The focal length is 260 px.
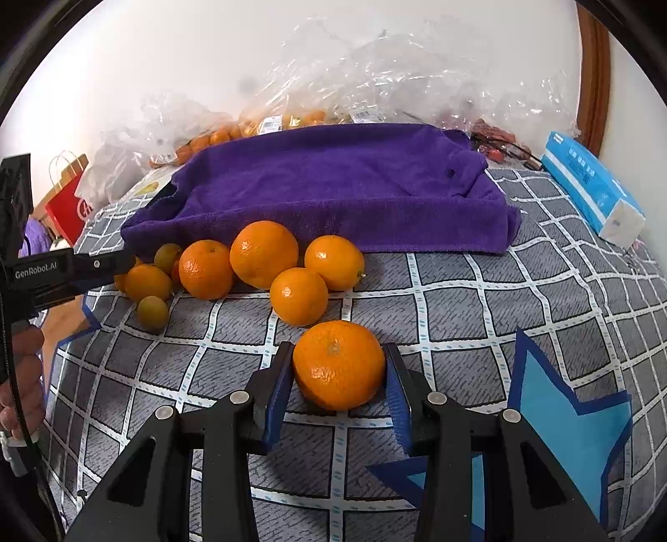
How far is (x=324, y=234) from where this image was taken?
0.17 m

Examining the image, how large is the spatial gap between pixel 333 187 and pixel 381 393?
18.9 cm

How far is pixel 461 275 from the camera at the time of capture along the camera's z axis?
0.15 m

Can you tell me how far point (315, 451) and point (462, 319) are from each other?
0.336 feet

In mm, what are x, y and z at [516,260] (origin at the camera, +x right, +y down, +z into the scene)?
(132, -17, 156)

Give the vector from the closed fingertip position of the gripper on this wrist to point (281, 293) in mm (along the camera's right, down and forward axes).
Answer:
(-31, -32, 2)

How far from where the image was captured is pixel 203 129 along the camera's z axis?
371 millimetres

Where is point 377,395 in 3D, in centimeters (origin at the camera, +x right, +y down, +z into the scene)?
(1.8, 5.1, 10.8)

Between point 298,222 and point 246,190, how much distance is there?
0.424 ft

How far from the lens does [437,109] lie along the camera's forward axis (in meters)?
0.28

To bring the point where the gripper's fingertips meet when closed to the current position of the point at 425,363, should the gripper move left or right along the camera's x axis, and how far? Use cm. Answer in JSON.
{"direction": "right", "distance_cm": 4.1}

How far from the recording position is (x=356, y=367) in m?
0.10

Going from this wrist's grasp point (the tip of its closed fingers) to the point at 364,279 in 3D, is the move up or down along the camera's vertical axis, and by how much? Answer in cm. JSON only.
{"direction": "up", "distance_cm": 3.9}

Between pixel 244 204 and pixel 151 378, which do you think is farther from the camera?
pixel 244 204

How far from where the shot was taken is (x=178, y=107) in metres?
0.30

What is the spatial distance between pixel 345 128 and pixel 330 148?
1.35 inches

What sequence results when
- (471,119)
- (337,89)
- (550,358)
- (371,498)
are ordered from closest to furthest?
(371,498) < (550,358) < (471,119) < (337,89)

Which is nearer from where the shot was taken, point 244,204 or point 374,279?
point 374,279

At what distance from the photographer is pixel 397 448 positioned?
9.0 cm

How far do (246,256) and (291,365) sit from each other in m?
0.07

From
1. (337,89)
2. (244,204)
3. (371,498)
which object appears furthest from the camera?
(337,89)

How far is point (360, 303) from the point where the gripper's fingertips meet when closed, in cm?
3.3

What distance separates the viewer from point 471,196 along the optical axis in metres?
0.19

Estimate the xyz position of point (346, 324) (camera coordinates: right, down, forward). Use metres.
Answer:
(0.003, 0.017, 0.111)

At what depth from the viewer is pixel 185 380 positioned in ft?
0.39

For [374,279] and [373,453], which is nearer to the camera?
[373,453]

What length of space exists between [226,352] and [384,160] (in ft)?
0.83
